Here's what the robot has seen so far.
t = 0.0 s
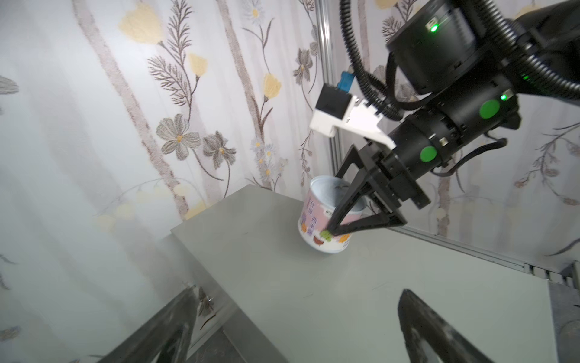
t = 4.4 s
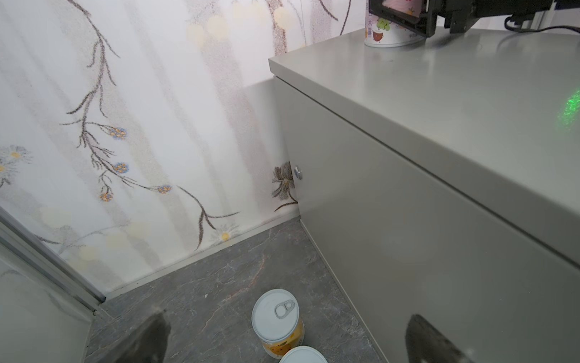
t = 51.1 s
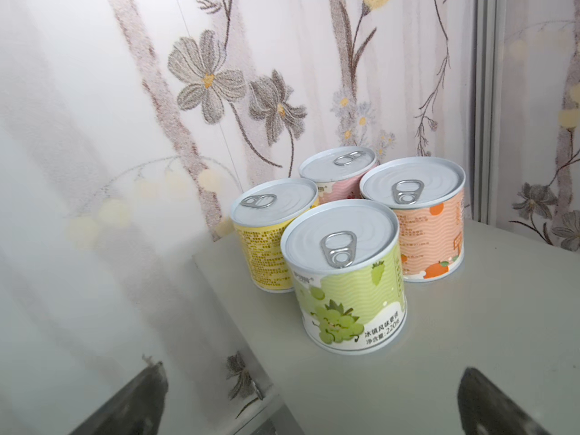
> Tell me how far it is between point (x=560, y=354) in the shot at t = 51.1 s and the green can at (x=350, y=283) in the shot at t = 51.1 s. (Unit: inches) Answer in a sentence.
It comes to 4.5 inches.
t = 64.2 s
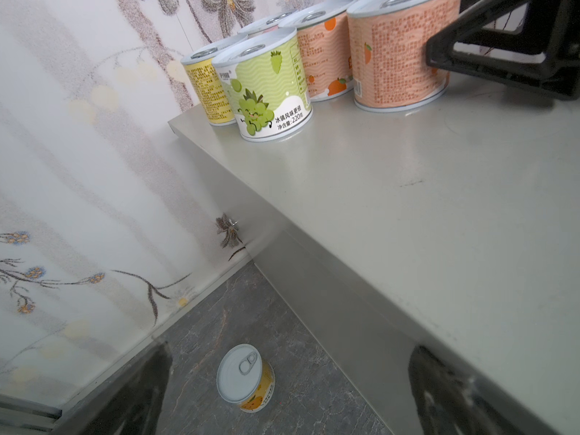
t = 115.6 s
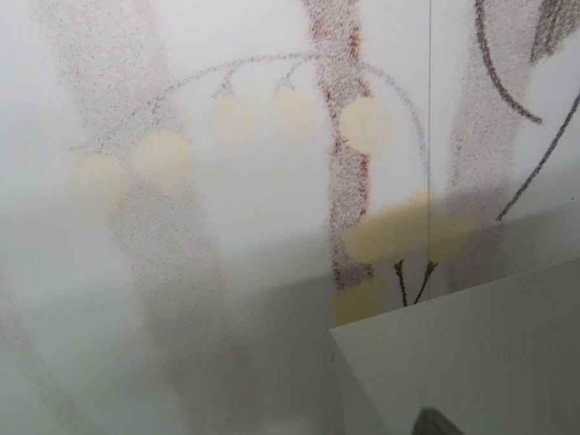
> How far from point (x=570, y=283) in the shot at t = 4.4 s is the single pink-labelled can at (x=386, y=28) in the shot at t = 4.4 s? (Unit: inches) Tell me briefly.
About 11.0 inches apart.
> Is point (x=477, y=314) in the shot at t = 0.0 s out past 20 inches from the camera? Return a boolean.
False
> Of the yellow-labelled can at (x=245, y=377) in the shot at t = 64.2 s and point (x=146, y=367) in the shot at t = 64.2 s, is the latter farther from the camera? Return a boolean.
False
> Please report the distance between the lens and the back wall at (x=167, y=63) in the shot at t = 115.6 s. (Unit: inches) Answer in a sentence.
It's roughly 8.0 inches from the lens.
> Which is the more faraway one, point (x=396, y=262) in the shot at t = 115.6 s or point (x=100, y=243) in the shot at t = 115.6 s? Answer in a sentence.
The more distant is point (x=396, y=262) in the shot at t = 115.6 s.
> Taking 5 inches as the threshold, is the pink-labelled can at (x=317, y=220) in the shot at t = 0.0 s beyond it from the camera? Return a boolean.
True
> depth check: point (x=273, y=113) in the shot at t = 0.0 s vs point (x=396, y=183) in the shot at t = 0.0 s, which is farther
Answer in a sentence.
The farther one is point (x=273, y=113) in the shot at t = 0.0 s.
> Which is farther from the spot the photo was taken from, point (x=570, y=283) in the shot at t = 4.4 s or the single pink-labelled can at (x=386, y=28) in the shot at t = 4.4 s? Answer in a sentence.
The single pink-labelled can at (x=386, y=28) in the shot at t = 4.4 s is deeper.
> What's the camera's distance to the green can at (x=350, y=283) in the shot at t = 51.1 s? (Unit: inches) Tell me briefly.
Estimated at 6.4 inches.
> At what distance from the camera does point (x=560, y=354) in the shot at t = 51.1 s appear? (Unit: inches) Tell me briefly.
Roughly 6.0 inches.
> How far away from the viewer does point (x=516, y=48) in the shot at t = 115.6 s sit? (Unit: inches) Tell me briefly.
Roughly 10.7 inches.
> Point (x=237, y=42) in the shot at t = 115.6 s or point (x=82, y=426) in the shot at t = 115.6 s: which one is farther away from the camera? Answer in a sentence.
Point (x=82, y=426) in the shot at t = 115.6 s, it's more distant.
